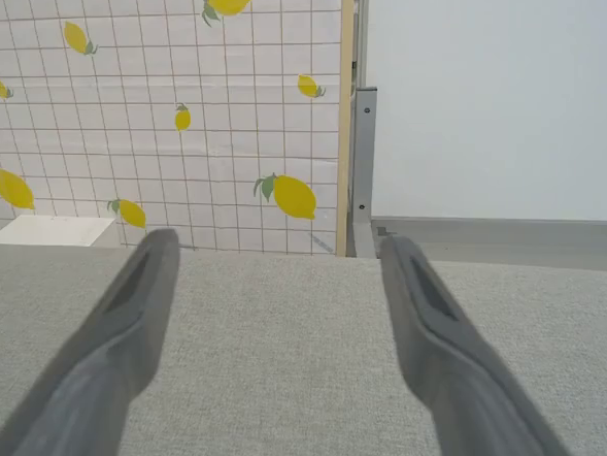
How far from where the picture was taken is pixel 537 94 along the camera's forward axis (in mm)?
1014

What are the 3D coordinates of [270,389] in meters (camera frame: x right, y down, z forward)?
(-0.020, 0.098, 0.315)

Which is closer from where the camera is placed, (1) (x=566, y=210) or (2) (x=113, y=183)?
(2) (x=113, y=183)

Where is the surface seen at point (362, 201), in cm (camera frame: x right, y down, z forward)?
(12.6, -5.7, 110.5)

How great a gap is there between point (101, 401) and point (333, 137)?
2.798 ft

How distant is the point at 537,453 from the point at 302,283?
1.185 ft

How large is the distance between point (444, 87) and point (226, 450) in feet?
2.972

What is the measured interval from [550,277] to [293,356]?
0.799ft

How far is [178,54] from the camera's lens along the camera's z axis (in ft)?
2.805

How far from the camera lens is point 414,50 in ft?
3.255

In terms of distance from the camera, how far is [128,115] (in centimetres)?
91.4

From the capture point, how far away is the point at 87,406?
0.238 ft

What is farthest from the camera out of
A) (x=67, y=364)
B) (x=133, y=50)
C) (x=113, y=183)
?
(x=113, y=183)

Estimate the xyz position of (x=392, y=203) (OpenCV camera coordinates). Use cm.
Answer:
(19.7, -5.4, 115.0)

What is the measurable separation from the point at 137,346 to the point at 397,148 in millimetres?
1045

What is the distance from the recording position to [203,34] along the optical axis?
837mm

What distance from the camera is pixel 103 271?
1.450 ft

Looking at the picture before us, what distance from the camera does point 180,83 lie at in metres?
0.879

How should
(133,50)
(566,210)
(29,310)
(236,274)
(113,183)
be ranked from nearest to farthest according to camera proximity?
(29,310), (236,274), (133,50), (113,183), (566,210)

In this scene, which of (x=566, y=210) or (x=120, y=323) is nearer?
(x=120, y=323)

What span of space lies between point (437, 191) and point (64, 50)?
801 millimetres

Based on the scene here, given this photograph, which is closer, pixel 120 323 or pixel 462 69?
pixel 120 323

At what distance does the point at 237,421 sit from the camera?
293 mm
